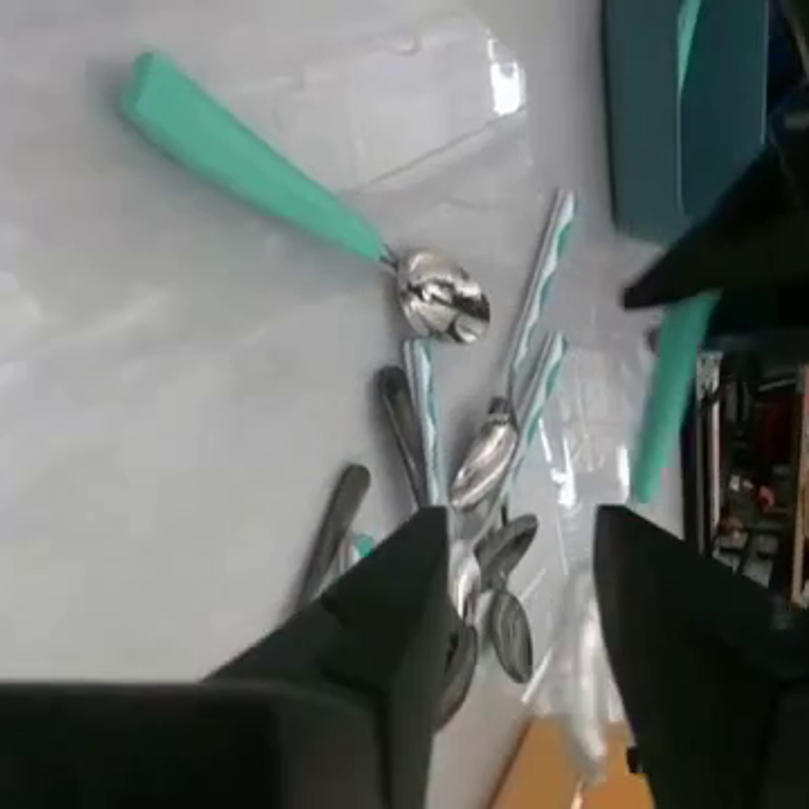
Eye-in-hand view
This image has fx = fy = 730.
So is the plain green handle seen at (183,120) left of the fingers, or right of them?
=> Left.
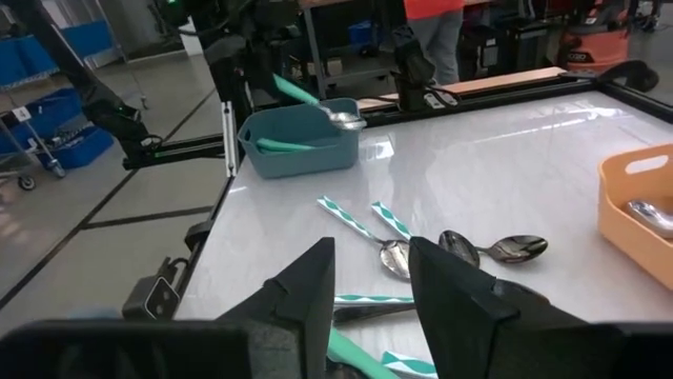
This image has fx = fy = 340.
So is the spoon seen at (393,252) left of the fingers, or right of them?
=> Right.
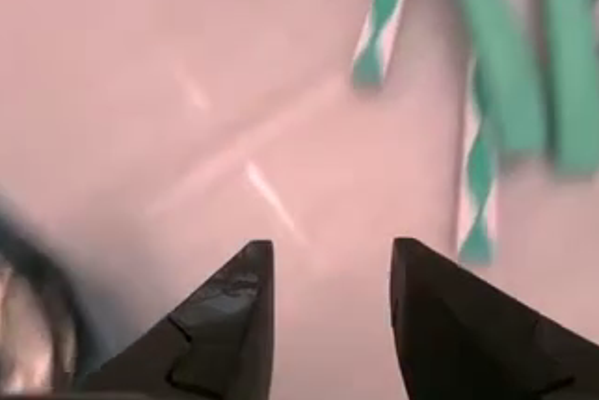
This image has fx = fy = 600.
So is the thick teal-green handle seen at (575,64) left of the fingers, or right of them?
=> Right.
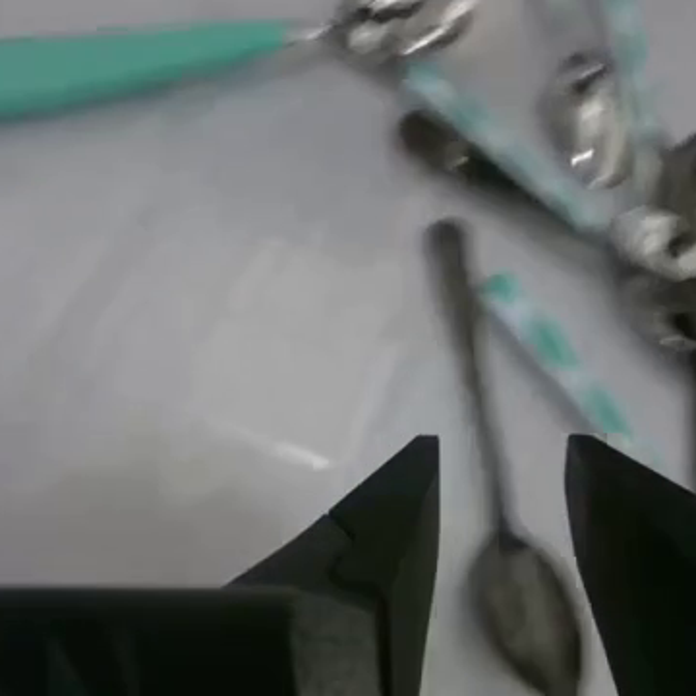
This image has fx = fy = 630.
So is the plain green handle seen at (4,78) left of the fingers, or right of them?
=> Left.
